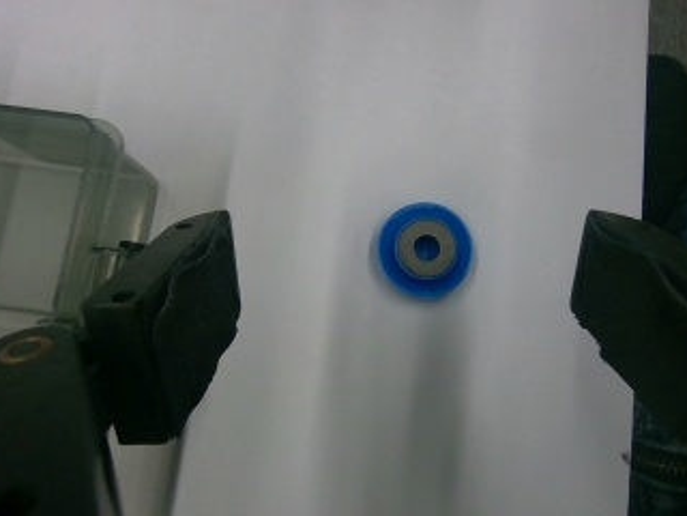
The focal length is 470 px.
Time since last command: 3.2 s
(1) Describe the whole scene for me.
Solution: A round blue object with a grey ring and a hole in its middle sits on a white surface. Dark gripper fingers reach in from the left and right sides. A clear plastic container is partly visible at the left edge.
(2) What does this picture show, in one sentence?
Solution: The picture shows a blue round part with a grey centre ring lying on a white surface between two dark gripper fingers, with a clear container off to the left.
(3) Work out how far the spot at pixel (24, 267) is from the camera's viewpoint. A rough figure will do.
Solution: approx. 149 millimetres
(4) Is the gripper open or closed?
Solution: The gripper is open, with a wide gap between its two dark fingers.
(5) distance camera the spot at pixel (46, 63)
A rough figure will do.
Solution: approx. 160 millimetres
(6) distance camera the blue disc located at (426, 248)
A rough figure will do.
Solution: approx. 142 millimetres
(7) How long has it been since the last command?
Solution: It has been 3.2 s since the last command.
